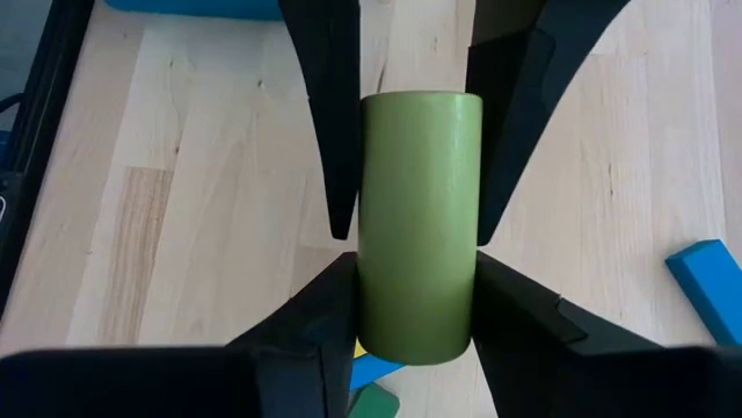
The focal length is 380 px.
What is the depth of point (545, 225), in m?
0.250
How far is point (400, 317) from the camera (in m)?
0.085
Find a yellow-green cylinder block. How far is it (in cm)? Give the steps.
Location: (417, 221)
Edges: (413, 365), (422, 91)
Size in pixels = sqrt((422 - 413)^2 + (365 - 91)^2) = 274 px
Actual size ≈ 6.1 cm
Depth = focal length * actual size / size in pixels = 380 * 6.1 / 274 = 8.5 cm
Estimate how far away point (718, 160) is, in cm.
25.8
